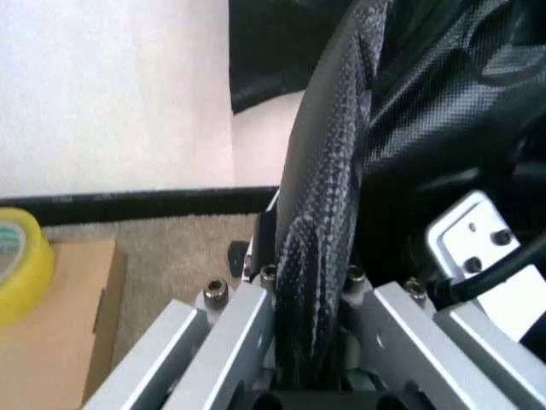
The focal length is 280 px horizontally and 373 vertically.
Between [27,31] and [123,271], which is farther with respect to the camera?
[123,271]

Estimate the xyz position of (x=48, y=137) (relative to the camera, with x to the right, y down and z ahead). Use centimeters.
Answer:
(-33.4, -7.8, 41.0)

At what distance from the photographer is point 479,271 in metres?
0.11

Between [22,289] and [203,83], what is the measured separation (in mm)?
307

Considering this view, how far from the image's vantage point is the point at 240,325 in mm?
75

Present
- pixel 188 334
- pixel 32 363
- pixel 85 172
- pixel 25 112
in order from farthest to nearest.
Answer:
pixel 85 172, pixel 25 112, pixel 32 363, pixel 188 334

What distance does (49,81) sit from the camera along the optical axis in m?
0.37

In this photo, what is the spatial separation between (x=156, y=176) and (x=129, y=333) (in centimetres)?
19.5

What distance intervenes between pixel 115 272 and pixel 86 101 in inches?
7.61

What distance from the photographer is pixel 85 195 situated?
1.565 ft

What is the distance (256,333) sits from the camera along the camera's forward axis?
0.08m

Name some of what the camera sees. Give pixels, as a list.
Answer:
- black film [328,214]

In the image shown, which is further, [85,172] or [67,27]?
[85,172]

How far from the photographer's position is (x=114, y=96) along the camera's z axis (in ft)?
1.28

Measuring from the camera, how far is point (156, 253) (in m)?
0.49

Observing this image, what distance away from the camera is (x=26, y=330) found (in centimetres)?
34.4

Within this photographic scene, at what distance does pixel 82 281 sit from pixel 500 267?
1.503ft

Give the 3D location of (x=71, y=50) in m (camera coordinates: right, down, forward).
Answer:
(-0.257, -0.150, 0.352)
